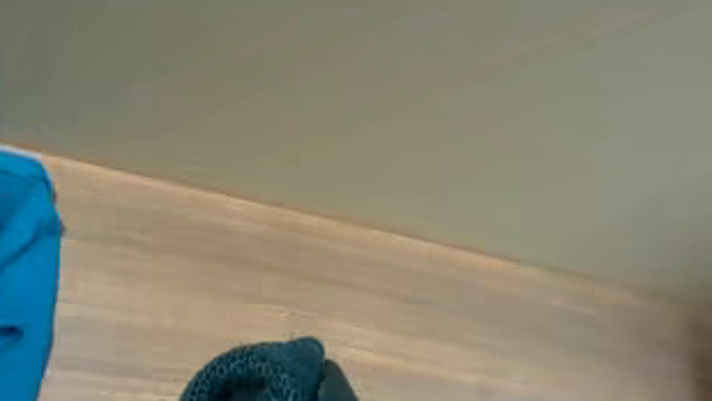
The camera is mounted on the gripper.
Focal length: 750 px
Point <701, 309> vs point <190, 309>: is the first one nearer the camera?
No.
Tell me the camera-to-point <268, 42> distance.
Maybe 67.6 cm.
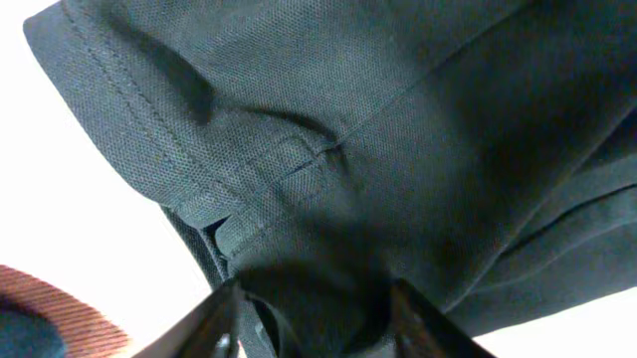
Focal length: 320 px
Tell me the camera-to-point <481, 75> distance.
Maybe 10.9 cm.
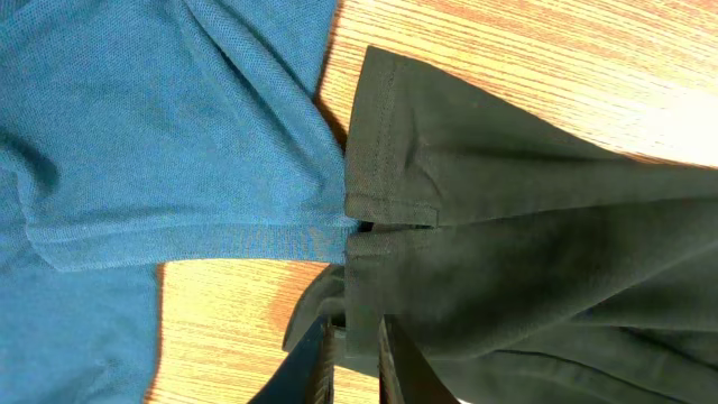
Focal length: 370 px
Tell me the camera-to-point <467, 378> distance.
Maybe 21.9 cm.
